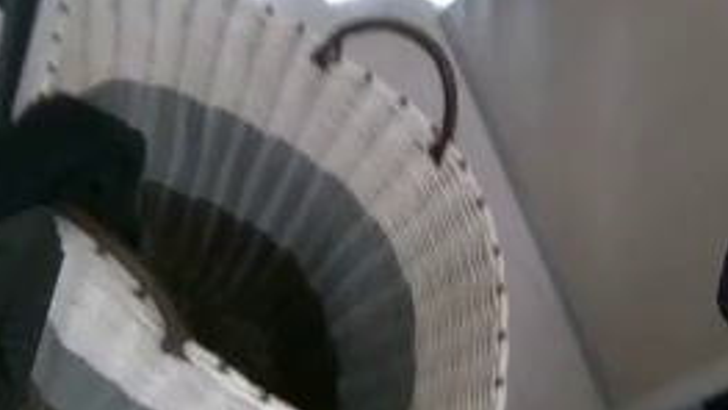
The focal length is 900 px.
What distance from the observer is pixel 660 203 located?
1.303 metres

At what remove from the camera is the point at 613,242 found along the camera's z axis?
135.9 cm

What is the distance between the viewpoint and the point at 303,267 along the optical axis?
1.013m

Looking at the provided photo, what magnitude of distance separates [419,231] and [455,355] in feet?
0.423

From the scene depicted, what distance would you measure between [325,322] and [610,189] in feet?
1.878

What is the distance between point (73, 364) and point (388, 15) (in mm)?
1006

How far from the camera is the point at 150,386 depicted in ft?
2.200

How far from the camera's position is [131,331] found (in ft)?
2.065

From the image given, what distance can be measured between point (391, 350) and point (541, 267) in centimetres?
59.1

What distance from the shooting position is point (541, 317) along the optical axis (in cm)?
137.7

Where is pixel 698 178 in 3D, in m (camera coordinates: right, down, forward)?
(0.464, -0.036, 1.262)

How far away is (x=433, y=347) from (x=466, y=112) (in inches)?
31.10

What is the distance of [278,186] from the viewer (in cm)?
96.1

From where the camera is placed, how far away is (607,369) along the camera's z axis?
53.20 inches

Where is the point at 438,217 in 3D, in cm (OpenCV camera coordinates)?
(6.8, 1.1, 82.7)

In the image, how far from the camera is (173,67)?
86.8cm

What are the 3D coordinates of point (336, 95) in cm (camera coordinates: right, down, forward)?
(-2.6, -10.1, 83.1)

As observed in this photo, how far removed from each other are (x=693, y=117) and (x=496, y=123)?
0.349 metres
